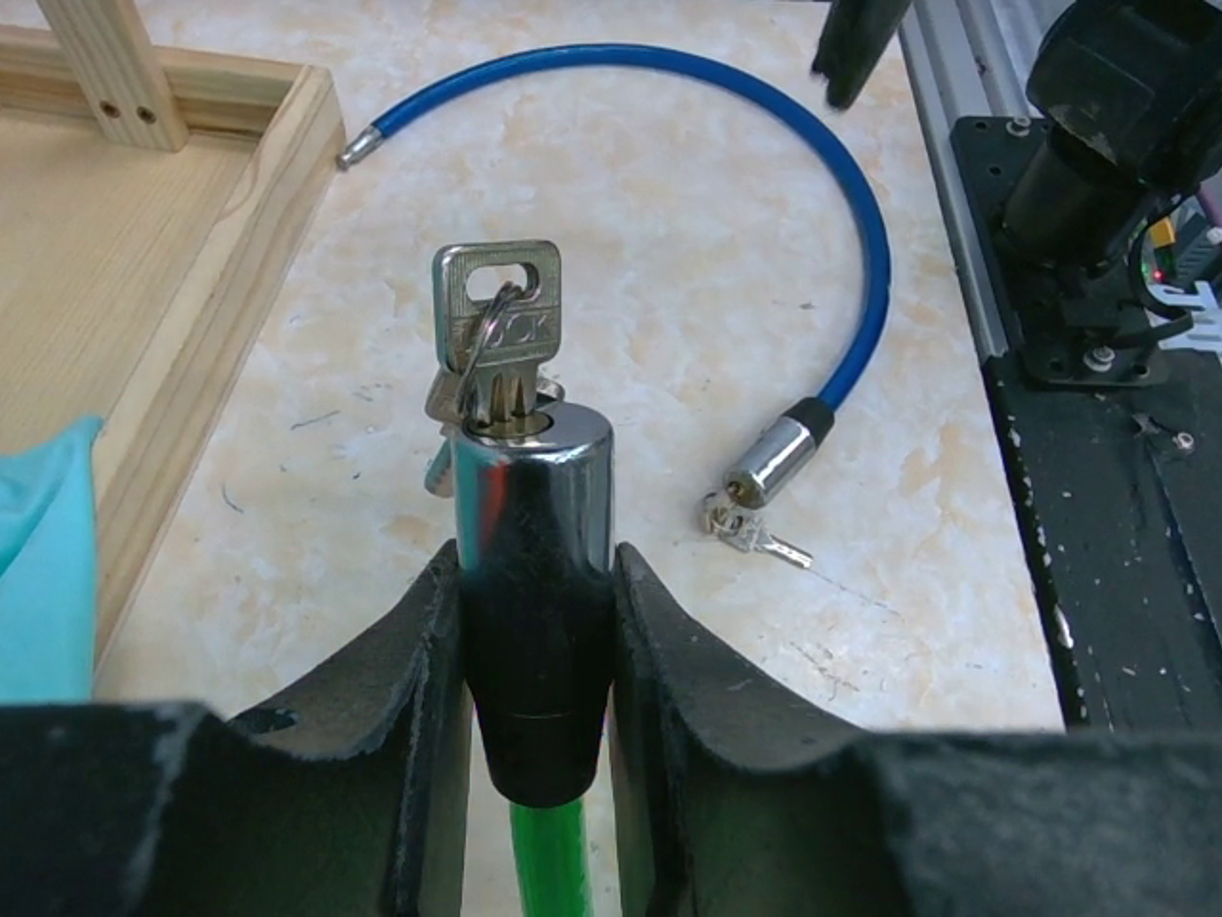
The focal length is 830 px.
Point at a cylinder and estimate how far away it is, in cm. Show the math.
Location: (531, 478)
Endpoints: (460, 606), (611, 604)
Apparent span = sqrt((611 - 460)^2 + (606 - 604)^2) = 151 px
Real span ≈ 2.0 cm
Depth = focal length * real span / apparent span = 830 * 2.0 / 151 = 11.0 cm
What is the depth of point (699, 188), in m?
0.484
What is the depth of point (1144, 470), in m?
0.383
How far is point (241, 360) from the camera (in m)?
0.415
